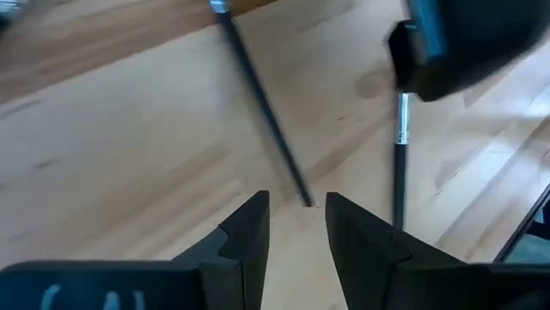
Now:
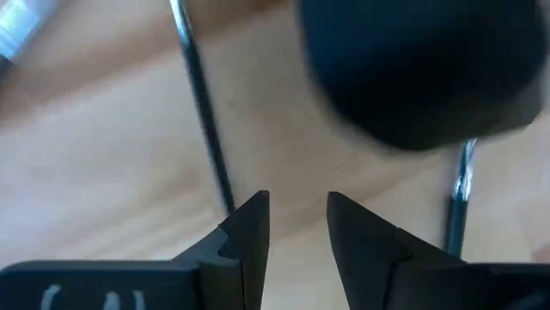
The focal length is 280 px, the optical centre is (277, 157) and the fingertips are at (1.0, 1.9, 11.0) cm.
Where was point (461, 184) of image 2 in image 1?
[401, 129]
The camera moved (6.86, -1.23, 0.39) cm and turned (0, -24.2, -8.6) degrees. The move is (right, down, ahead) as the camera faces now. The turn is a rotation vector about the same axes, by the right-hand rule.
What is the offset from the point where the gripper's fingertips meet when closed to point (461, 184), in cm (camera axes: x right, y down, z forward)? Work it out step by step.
Same point in image 1: (401, 129)
Lens distortion: small
Corrected for the turn = (401, 129) rotated by (0, 24.2, 8.6) degrees = (593, 156)
Parallax in x = 593 - 461 = 132 px
Pixels from centre = 593 - 277 = 316 px
Depth = (focal length * move right - pixels from centre * move ahead) / parallax = (280 * 6.86 - 316 * 0.39) / 132 = (1920.8 - 123.24) / 132 = 1797.56 / 132 = 13.6 cm
Right of the camera: about 9.1 cm
Down from the camera: about 1.3 cm
From the fingertips = (right, down, depth) - fingertips = (9.1, 1.3, 13.6) - (1.0, 1.9, 11.0) = (8.1, -0.6, 2.6) cm
Between the fingers? no
